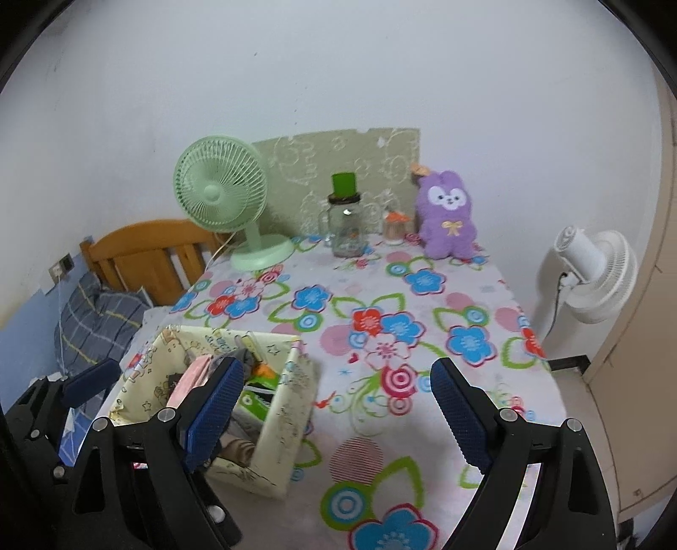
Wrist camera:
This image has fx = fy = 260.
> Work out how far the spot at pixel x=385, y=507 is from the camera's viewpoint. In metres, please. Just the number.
0.18
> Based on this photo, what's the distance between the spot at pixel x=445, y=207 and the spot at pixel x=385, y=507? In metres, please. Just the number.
0.55
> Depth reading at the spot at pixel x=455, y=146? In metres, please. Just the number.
0.52
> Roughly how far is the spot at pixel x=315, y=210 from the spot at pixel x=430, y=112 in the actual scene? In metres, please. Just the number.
0.40
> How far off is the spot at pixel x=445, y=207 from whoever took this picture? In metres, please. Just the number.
0.52
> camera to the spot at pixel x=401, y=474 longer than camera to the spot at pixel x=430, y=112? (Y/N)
N
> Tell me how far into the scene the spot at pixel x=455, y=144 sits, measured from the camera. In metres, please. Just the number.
0.52
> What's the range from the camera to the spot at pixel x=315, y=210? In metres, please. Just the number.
0.68
